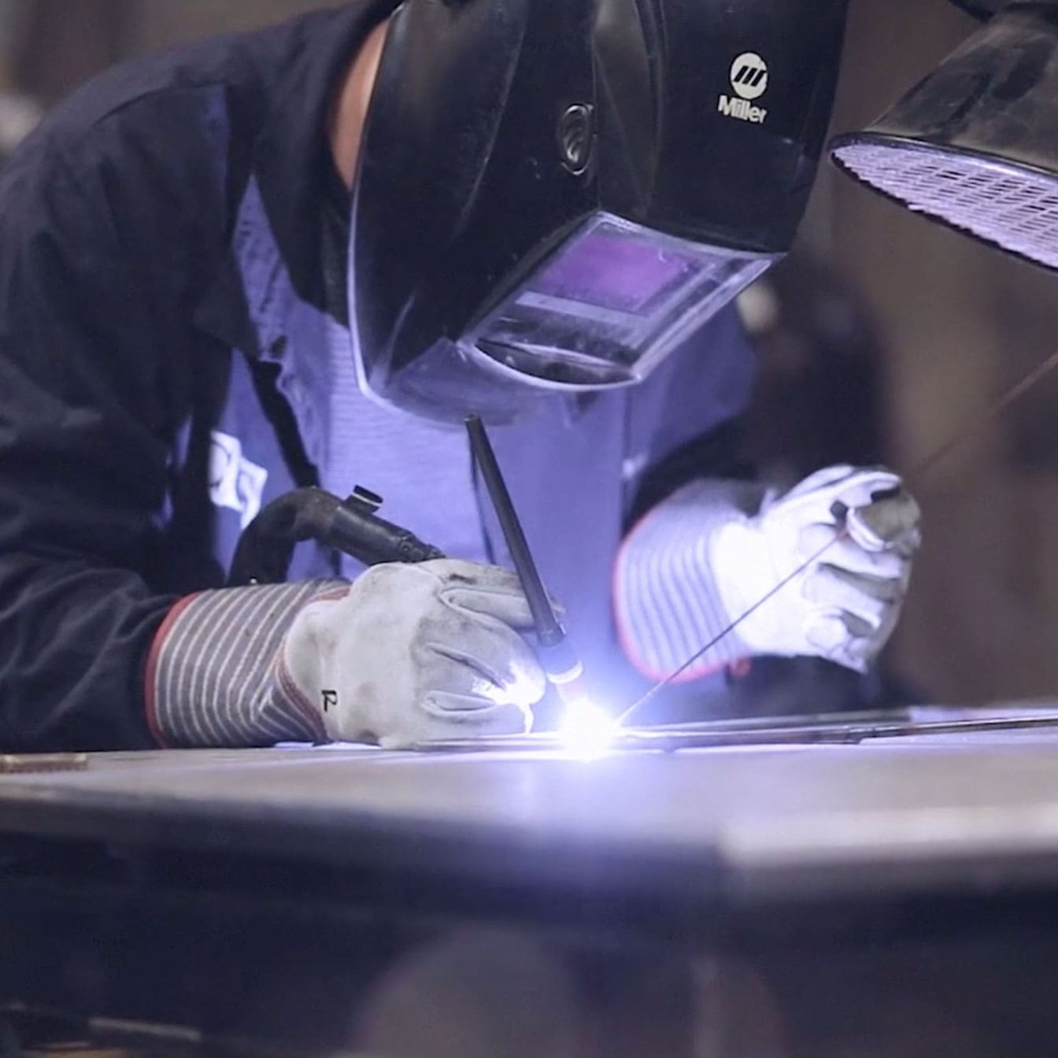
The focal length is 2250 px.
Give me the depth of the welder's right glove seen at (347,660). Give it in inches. around 43.1 inches
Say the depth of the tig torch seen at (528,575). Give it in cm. around 112.2 centimetres
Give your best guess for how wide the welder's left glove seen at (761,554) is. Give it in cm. around 10.7 centimetres
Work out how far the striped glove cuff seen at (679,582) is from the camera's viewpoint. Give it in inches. around 57.4 inches
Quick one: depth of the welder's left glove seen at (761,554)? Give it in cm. around 138.5 centimetres
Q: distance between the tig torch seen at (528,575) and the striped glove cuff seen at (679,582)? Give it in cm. around 34.9 centimetres
